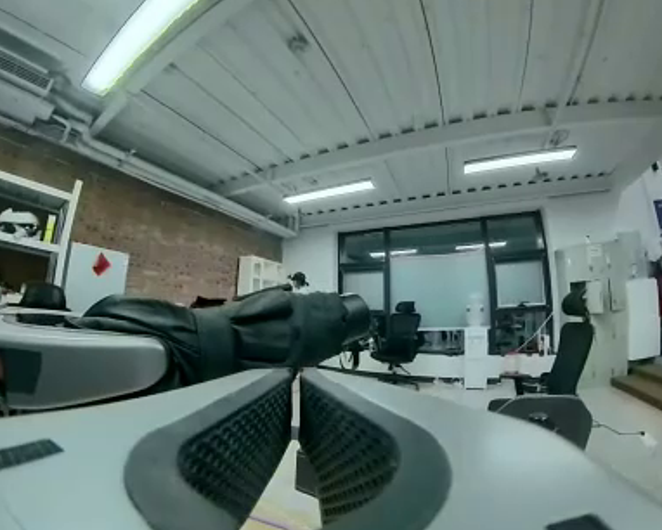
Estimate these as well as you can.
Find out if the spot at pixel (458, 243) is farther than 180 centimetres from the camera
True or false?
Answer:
True
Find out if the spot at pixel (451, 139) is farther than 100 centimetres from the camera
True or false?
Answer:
True
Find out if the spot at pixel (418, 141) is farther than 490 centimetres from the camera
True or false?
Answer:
False
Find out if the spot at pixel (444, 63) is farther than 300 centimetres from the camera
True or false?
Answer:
False
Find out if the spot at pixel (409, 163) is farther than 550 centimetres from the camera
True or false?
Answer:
False
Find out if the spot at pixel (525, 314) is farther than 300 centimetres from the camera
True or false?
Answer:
True
